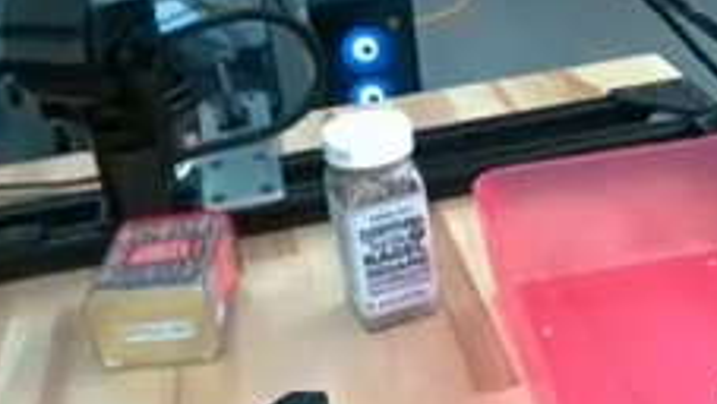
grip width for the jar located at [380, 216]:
5 cm
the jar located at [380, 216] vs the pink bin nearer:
The jar
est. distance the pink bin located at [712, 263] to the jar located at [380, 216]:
21 cm
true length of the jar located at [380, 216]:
12 cm
